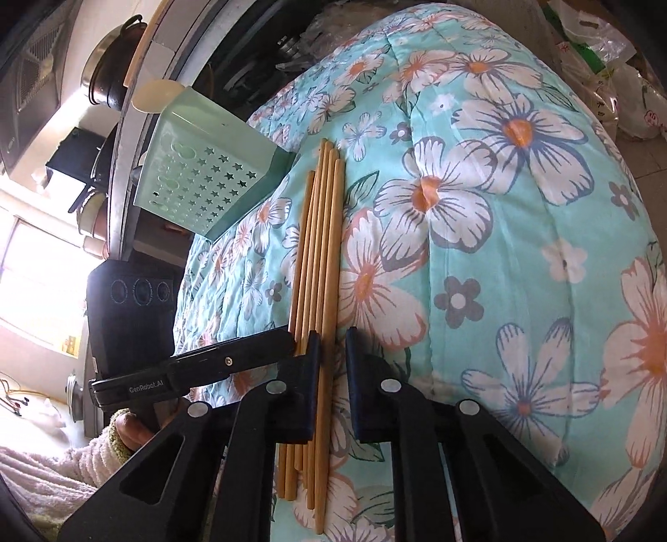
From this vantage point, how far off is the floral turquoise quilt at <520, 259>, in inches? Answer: 2.6 inches
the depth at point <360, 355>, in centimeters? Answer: 9.4 centimeters
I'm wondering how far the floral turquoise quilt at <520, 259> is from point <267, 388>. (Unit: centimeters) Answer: 9.4 centimeters
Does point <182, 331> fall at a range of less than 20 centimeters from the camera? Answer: no
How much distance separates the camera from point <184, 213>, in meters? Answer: 0.286 meters
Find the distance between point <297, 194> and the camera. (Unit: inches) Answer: 7.6 inches
